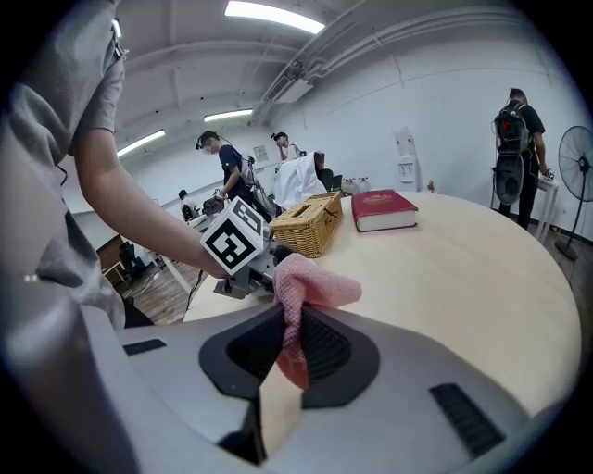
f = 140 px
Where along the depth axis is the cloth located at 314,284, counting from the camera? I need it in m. 0.102 m
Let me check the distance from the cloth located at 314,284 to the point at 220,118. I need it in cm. 498.5 cm
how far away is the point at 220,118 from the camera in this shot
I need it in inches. 119.2 in
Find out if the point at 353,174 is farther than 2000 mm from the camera yep
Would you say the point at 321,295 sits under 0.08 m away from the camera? nope
